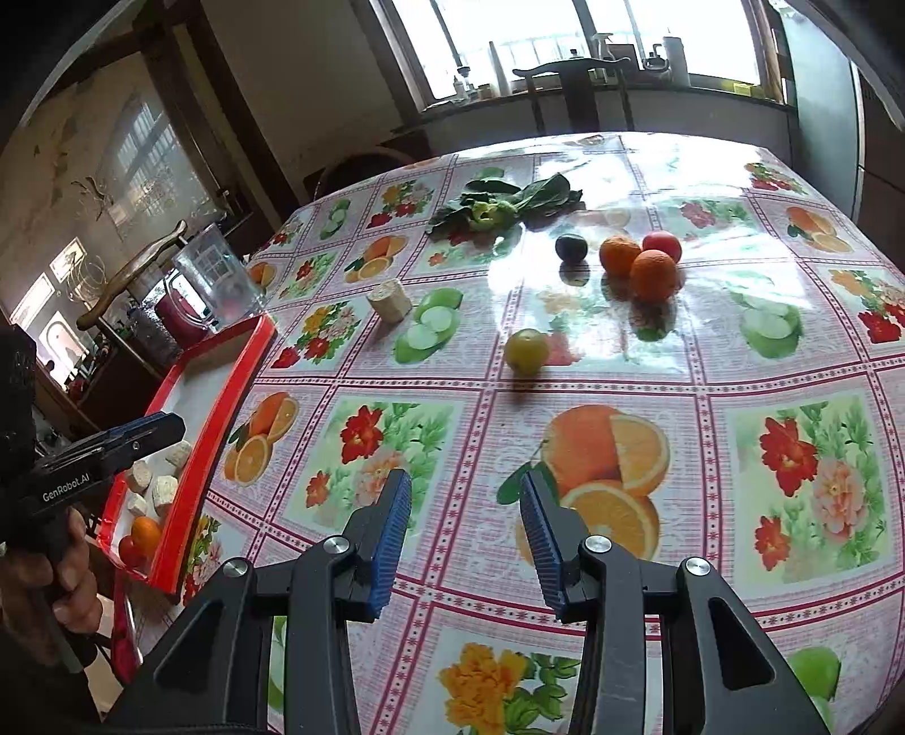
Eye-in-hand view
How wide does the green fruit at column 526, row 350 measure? Around 1.0 inches across.
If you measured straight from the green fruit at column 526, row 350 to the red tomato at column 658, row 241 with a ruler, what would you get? Looks like 5.8 inches.
